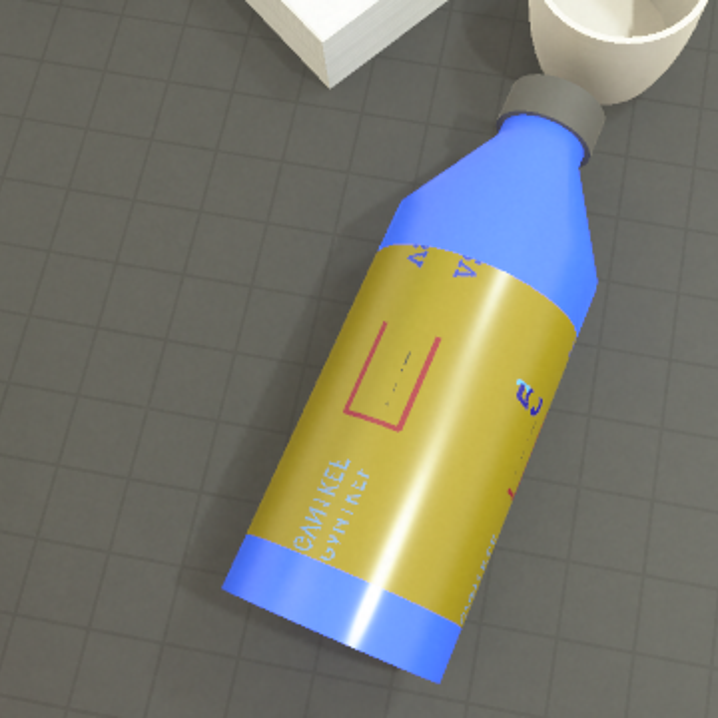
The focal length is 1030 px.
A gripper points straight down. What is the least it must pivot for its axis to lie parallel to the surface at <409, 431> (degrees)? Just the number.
88
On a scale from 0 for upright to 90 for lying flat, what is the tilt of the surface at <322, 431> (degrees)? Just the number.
48
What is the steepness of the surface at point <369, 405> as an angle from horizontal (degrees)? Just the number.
21
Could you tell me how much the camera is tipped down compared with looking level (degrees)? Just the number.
73
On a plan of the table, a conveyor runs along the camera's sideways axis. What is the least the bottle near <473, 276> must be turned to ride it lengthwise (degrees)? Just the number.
66
